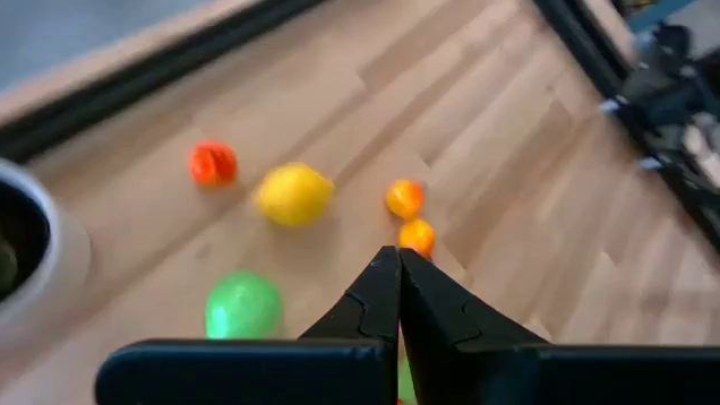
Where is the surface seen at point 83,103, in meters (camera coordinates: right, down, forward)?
(-0.173, -0.062, 0.228)

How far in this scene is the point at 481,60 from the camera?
1.390 ft

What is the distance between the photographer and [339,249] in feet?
0.96

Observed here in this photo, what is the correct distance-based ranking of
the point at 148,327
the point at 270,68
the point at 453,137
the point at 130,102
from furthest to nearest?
the point at 453,137 > the point at 270,68 > the point at 130,102 > the point at 148,327

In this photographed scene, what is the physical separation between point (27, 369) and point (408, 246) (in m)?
0.25

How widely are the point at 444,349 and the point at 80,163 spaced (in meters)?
0.26

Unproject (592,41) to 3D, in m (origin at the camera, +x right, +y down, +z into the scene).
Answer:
(0.336, -0.233, 0.525)

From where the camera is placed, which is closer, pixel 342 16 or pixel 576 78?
pixel 342 16

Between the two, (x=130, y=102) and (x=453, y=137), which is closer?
(x=130, y=102)

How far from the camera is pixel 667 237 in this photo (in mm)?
508

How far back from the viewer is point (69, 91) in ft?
0.73

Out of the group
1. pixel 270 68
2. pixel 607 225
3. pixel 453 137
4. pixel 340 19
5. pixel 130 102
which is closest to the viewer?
pixel 130 102

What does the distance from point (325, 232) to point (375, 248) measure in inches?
1.79

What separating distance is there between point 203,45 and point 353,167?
148 millimetres

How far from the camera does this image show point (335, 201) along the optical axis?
301 mm

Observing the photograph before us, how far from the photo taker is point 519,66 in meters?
0.45

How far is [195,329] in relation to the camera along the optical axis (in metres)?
0.24

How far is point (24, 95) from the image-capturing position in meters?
0.22

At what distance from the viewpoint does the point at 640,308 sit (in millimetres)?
445

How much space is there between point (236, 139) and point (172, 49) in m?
0.07

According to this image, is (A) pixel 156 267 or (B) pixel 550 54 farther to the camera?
(B) pixel 550 54

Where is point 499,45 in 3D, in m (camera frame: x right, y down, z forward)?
(0.170, -0.191, 0.445)

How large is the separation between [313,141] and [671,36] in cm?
59.5
